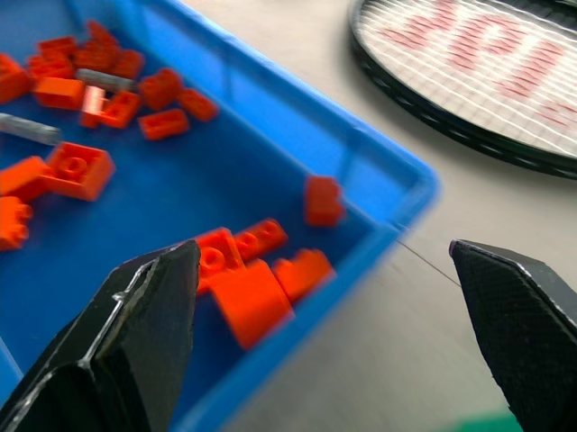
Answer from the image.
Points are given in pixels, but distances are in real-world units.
The spot at (474,188) and the spot at (98,336) sit about 26.9 cm from each other.
The spot at (407,354) and the spot at (298,29) sit about 32.7 cm from each other.
The spot at (79,179) and the spot at (191,312) sit about 18.2 cm from each other.
Depth-wise, of the spot at (191,312) and the spot at (79,179), the nearer is the spot at (191,312).
In this image, the depth of the spot at (298,29) is roughly 36.5 cm.
Looking through the camera, the spot at (407,354) is about 18.6 cm away.
The camera is separated from the spot at (474,188) by 26.1 cm.
Ranking the spot at (98,336) and the spot at (48,38) by depth, the farther comes out as the spot at (48,38).
